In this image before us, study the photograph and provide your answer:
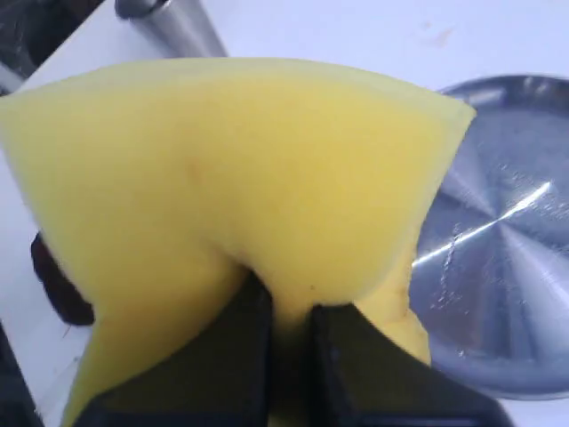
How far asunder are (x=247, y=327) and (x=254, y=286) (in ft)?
0.084

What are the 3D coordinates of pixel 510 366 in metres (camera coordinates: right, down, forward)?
(0.159, 0.119, 0.309)

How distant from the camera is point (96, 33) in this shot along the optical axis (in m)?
0.673

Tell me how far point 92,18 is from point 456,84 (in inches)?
22.39

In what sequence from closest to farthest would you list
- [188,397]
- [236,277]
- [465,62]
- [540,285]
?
[188,397] < [236,277] < [540,285] < [465,62]

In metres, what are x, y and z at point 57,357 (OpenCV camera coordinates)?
(-0.233, 0.166, 0.456)

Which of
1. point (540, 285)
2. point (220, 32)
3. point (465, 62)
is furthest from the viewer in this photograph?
point (220, 32)

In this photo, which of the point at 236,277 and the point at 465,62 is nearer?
the point at 236,277

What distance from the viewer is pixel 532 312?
1.040 ft

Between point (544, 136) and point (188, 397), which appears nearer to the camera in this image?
point (188, 397)

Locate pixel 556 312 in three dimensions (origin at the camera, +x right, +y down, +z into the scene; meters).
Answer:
(0.193, 0.082, 0.312)

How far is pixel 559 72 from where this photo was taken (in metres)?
0.385

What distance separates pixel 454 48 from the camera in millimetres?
434

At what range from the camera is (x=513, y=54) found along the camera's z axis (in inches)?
16.08

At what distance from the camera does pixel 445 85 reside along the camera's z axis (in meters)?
0.422

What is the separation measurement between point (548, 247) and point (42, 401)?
0.483 meters

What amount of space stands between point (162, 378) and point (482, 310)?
1.041 feet

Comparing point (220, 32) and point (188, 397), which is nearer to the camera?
point (188, 397)

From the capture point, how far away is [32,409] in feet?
1.454

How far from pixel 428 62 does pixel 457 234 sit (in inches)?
7.19

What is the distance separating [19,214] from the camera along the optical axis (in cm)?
56.8

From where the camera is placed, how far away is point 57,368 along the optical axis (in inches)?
17.73

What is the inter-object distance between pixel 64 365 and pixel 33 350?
2.04 inches
